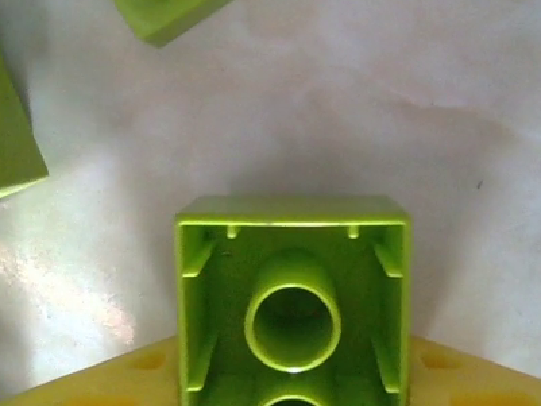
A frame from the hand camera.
[request] Which has the lower depth value, the point at <305, 395> or the point at <230, 181>?
[reply] point at <305, 395>
[request] What's the depth of the overturned lime green plastic brick near <292, 335> in this frame in mm? Digits only.
[reply] 79
[request] How much distance separates the camera from the point at <374, 228> in mm? Digits only.
[reply] 77
[request] The point at <470, 211> closer than 43 millimeters to the lens?
[reply] no
[request] Camera distance of the point at <316, 130> in mm? Digits only.
[reply] 91
[request] Tell which is farther away: the point at <223, 190> or the point at <343, 216>.
[reply] point at <223, 190>
